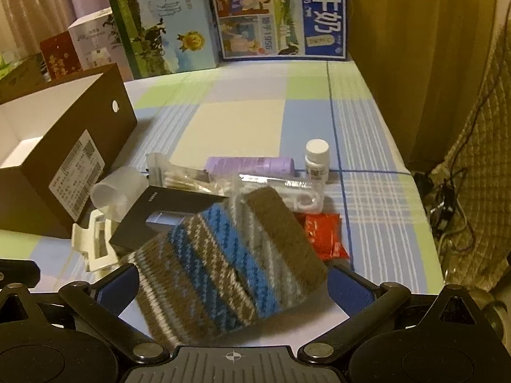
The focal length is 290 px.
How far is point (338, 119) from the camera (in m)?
0.399
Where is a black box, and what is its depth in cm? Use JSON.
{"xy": [164, 215], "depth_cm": 25.7}
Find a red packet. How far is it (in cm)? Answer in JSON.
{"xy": [322, 235], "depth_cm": 23.5}
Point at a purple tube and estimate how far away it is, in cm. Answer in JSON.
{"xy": [249, 163], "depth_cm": 32.6}
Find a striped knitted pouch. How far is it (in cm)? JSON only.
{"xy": [229, 270], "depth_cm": 19.4}
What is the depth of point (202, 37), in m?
0.539
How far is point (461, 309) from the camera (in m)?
0.064
